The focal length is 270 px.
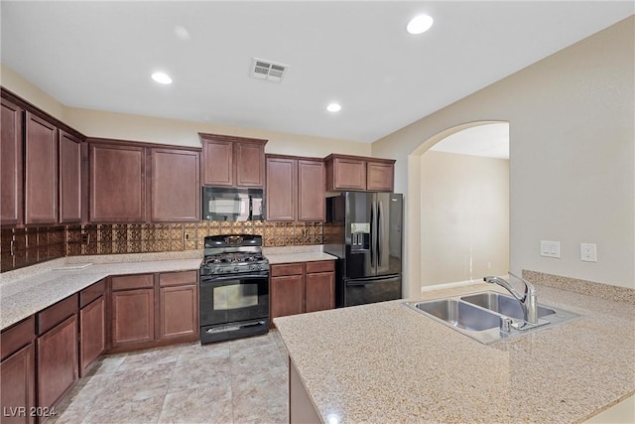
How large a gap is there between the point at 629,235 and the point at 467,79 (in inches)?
65.8

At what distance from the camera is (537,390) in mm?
853

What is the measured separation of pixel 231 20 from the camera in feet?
5.69

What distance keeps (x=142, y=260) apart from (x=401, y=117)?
3.72m

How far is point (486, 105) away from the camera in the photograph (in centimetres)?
259

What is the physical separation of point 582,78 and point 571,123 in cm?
30

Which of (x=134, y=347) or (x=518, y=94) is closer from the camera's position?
(x=518, y=94)

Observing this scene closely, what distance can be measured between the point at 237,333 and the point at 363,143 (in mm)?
3436

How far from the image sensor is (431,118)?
10.7ft

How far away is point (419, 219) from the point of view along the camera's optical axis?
3.79 m

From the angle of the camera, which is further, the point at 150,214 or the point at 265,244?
the point at 265,244

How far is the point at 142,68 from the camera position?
227cm

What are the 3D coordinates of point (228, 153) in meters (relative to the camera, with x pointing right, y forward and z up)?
(-1.12, 3.35, 0.74)

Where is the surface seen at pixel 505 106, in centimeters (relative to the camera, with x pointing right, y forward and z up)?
(171, 242, 96)

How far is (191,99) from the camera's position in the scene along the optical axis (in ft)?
9.50

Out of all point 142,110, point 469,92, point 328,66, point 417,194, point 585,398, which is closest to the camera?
point 585,398

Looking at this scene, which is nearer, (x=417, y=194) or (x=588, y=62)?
(x=588, y=62)

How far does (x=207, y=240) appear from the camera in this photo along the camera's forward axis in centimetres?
348

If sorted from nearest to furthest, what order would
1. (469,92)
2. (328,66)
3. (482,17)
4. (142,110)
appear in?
(482,17) → (328,66) → (469,92) → (142,110)

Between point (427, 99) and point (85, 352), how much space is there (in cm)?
403

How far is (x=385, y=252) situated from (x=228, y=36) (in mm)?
2922

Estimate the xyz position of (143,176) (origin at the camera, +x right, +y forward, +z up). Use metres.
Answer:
(-2.03, 3.10, 0.42)

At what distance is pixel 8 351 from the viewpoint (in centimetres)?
147
